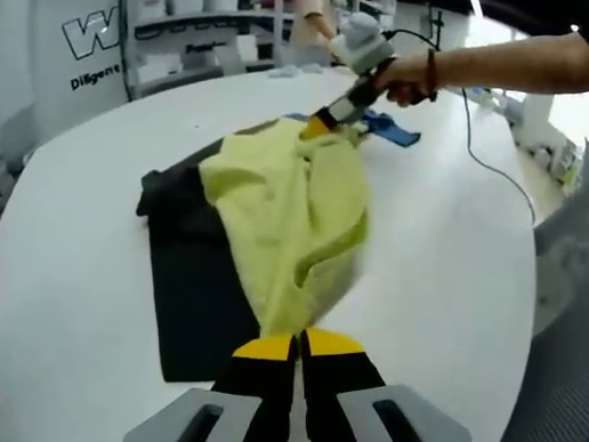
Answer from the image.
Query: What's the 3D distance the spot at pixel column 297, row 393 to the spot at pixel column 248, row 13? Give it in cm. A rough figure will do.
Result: about 257cm
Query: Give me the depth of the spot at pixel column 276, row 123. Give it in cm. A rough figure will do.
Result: about 39cm
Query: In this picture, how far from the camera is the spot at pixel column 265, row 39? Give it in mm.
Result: about 2486mm
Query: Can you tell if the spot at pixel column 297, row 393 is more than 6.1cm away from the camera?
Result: yep
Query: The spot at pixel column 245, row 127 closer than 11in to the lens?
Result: nope
